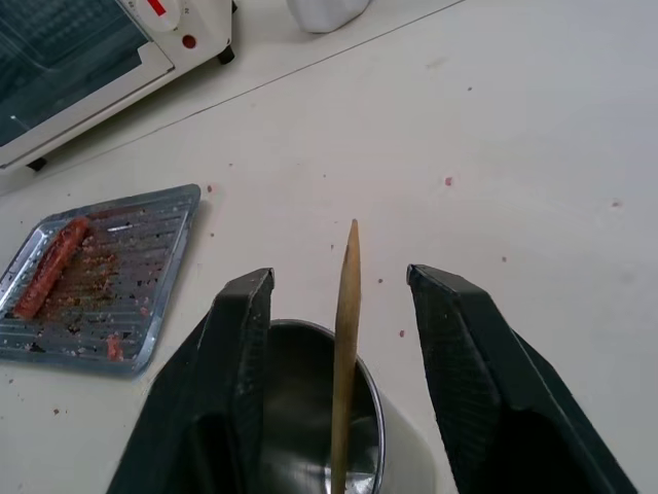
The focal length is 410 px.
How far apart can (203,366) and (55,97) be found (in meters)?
0.50

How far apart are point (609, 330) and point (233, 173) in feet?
0.86

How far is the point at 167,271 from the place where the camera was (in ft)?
0.89

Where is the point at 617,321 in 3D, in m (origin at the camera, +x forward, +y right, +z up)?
(0.147, 0.107, -0.028)

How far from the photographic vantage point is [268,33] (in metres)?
0.43

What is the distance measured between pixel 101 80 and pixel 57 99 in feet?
0.22

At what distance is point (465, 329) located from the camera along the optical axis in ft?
0.23

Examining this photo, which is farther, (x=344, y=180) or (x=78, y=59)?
(x=78, y=59)

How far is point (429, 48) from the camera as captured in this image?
290mm

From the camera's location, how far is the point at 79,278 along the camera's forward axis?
327 millimetres

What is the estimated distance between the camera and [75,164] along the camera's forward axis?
1.571 feet

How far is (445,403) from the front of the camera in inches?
3.13

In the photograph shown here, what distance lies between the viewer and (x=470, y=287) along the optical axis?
81mm

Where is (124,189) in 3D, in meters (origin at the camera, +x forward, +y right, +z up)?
(0.389, -0.191, 0.053)

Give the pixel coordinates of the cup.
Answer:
[314,413]

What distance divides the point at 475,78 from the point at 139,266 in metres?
0.26

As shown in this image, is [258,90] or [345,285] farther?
[258,90]

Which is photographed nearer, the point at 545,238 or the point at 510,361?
the point at 510,361
